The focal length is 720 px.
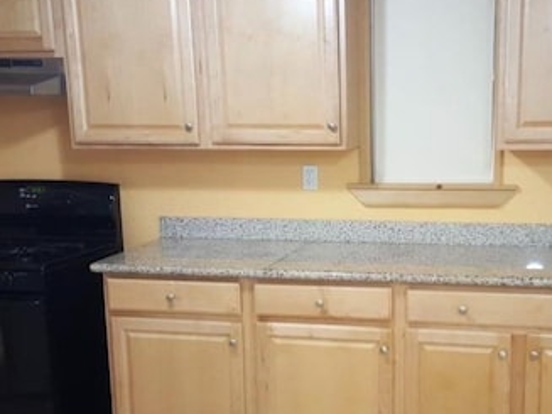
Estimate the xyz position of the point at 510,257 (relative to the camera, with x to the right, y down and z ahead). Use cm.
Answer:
(90, 19, 266)

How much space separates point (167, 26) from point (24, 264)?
1.05m

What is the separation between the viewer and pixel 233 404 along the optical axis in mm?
2782

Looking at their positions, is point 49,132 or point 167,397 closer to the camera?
point 167,397

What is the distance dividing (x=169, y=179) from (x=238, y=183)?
1.06 feet

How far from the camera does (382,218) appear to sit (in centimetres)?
305

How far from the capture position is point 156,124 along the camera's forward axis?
296 cm

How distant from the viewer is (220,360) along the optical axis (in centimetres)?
277

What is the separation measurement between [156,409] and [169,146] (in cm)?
104

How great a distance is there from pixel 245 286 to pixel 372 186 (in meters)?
0.71

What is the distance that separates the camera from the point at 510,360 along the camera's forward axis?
7.94 ft

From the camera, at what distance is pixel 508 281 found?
2.37m

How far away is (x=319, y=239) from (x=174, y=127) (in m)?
0.76

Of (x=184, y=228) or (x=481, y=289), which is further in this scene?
(x=184, y=228)

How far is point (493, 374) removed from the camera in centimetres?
245

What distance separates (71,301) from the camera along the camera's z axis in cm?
297

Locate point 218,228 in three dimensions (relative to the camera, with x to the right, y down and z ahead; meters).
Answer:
(-0.25, 0.10, 3.28)

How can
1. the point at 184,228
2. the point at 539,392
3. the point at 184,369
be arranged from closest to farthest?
the point at 539,392
the point at 184,369
the point at 184,228

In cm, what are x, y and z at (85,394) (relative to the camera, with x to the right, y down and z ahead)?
(-78, 77, 307)

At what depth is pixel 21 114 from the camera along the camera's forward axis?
11.4 ft

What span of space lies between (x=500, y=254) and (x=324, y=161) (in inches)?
33.5

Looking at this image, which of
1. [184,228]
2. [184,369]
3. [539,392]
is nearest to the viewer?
[539,392]
